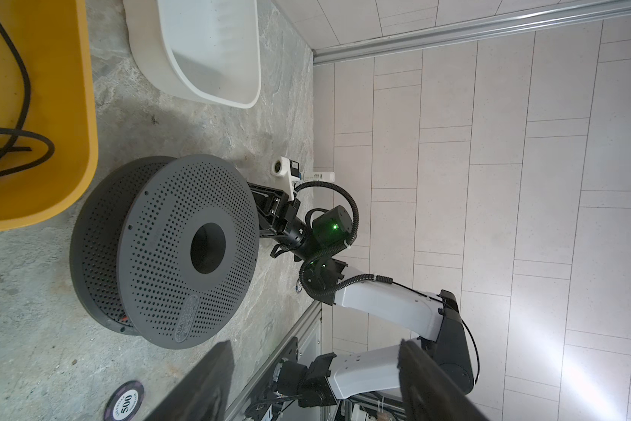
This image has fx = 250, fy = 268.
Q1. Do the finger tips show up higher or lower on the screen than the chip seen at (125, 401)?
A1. The finger tips are higher in the frame.

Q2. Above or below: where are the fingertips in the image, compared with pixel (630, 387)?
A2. The fingertips appear above pixel (630, 387) in the image.

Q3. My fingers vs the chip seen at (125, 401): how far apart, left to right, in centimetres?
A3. About 20.3 centimetres to the left, I think.

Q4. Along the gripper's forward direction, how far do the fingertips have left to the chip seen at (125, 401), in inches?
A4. Looks like 3.8 inches.

